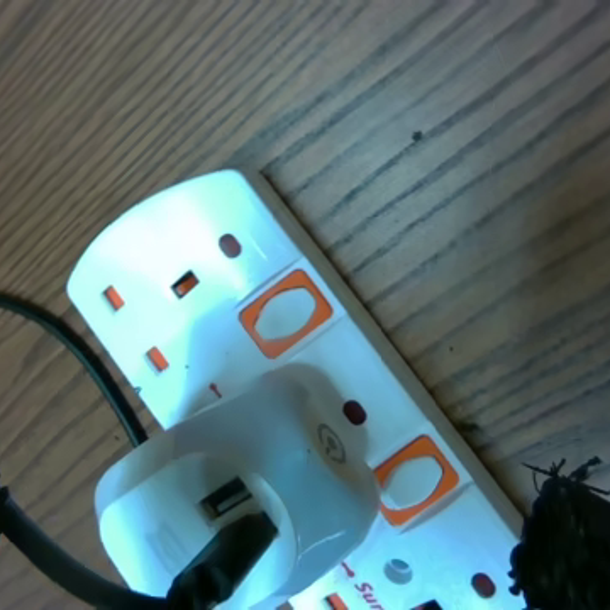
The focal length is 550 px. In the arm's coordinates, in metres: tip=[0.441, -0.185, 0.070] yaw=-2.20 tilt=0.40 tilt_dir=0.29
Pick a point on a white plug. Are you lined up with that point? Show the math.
White plug: at (241, 475)
Where the gripper would land: (300, 450)
Gap right in the picture ≈ -0.013 m
Gap up in the picture ≈ -0.006 m
Picture right, in the arm's axes = (cos(yaw), sin(yaw)) = (cos(-2.20), sin(-2.20)) = (-0.589, -0.808)
Picture up, in the arm's axes = (-sin(yaw), cos(yaw)) = (0.808, -0.589)
Move = gap right × picture right + gap up × picture up = -0.013 × (-0.589, -0.808) + (-0.006) × (0.808, -0.589) = (0.003, 0.014) m
Goal = tip + move = (0.441, -0.185) + (0.003, 0.014) = (0.444, -0.171) m
Length of the move = √(0.003² + 0.014²) = 0.014 m
Lined up (within 0.02 m)? 0.014 < 0.02, so yes
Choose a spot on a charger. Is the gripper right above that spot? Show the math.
Charger: at (226, 556)
Where the gripper would land: (300, 450)
Gap right in the picture ≈ -0.011 m
Gap up in the picture ≈ -0.017 m
Picture right, in the arm's axes = (cos(yaw), sin(yaw)) = (cos(-2.20), sin(-2.20)) = (-0.589, -0.808)
Picture up, in the arm's axes = (-sin(yaw), cos(yaw)) = (0.808, -0.589)
Move = gap right × picture right + gap up × picture up = -0.011 × (-0.589, -0.808) + (-0.017) × (0.808, -0.589) = (-0.007, 0.019) m
Goal = tip + move = (0.441, -0.185) + (-0.007, 0.019) = (0.434, -0.166) m
Length of the move = √((-0.007)² + 0.019²) = 0.02025 m
Lined up (within 0.02 m)? 0.02025 ≥ 0.02, so no
